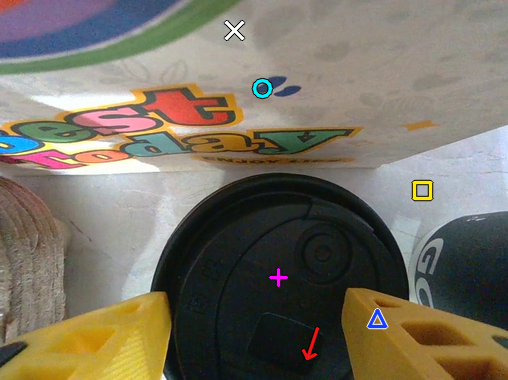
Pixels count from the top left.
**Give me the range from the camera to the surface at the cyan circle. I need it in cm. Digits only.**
6.1

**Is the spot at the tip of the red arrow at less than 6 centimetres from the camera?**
no

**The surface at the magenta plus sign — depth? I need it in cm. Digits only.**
9.4

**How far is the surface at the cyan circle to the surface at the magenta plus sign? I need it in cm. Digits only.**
5.7

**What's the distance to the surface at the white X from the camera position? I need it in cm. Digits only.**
4.4

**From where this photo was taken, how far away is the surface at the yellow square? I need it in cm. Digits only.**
16.6

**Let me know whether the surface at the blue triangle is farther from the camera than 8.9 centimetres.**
no

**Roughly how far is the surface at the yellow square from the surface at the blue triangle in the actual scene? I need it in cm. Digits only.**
11.9

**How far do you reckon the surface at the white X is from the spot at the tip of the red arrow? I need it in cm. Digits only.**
9.3

